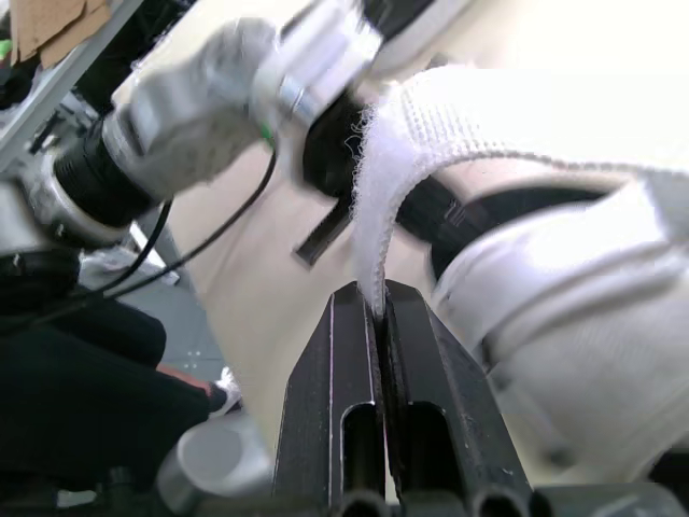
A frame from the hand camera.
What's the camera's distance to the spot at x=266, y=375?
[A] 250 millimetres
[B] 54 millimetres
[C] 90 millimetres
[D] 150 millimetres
A
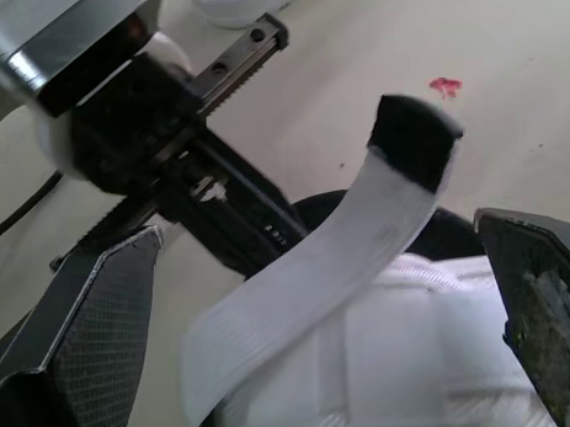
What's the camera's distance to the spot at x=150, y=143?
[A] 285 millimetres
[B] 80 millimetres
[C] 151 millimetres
C
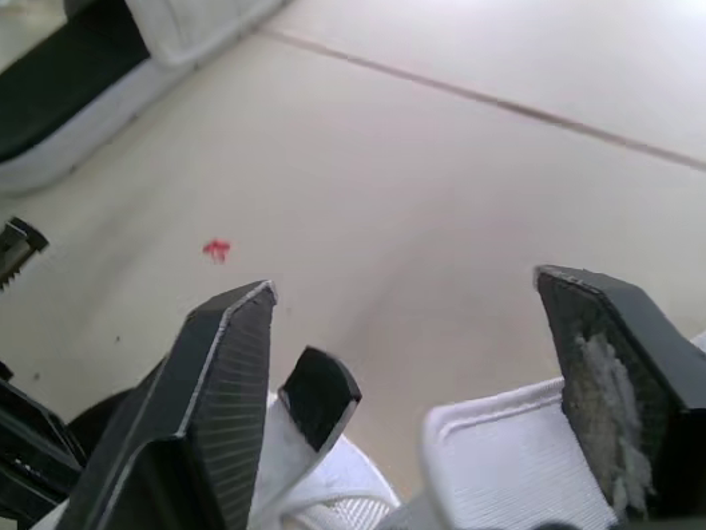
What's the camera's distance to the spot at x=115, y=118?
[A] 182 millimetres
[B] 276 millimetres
B
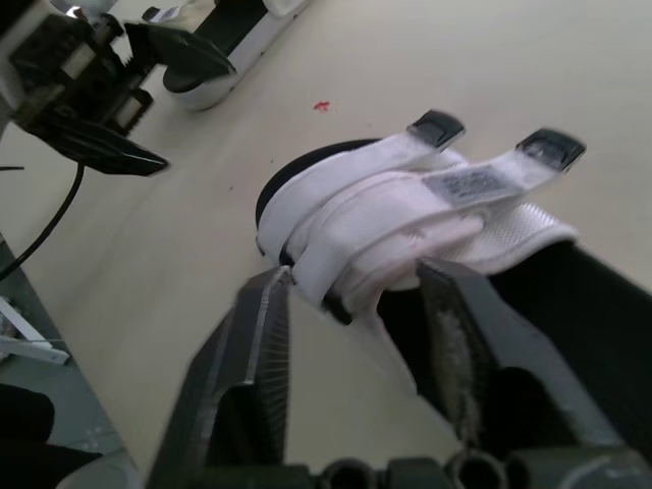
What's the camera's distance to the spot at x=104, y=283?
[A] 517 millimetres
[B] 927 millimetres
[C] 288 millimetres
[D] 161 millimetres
C
